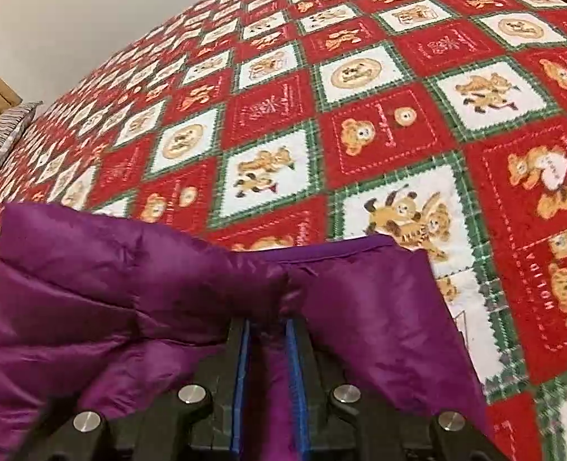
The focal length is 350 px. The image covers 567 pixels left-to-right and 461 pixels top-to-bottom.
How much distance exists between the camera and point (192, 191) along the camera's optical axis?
29.1 cm

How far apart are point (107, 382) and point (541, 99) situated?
307mm

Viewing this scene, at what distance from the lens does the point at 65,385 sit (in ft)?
0.349

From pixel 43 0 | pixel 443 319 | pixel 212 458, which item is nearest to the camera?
pixel 212 458

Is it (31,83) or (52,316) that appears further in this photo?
(31,83)

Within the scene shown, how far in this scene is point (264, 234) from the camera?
22.4cm

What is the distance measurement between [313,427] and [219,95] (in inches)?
15.02

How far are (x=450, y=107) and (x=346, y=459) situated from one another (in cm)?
23.9

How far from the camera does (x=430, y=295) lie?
104mm

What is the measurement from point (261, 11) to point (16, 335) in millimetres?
645

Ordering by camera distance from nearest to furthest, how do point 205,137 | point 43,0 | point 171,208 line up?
point 171,208 → point 205,137 → point 43,0

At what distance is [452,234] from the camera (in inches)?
6.69

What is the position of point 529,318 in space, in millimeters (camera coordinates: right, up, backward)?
(115, -40, -126)

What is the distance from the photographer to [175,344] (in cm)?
11.3

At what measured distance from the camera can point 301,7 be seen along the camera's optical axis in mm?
484

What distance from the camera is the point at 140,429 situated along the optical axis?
0.195 ft

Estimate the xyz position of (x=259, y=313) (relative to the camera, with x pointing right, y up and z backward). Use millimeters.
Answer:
(-8, -29, -117)

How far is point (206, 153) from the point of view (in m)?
0.317

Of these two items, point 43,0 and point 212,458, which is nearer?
point 212,458

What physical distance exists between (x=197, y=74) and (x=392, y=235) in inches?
16.04

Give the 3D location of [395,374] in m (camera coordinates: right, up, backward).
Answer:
(0.036, -0.045, -0.098)

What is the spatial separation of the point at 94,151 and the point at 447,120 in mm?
479

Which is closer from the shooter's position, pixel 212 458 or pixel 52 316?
pixel 212 458
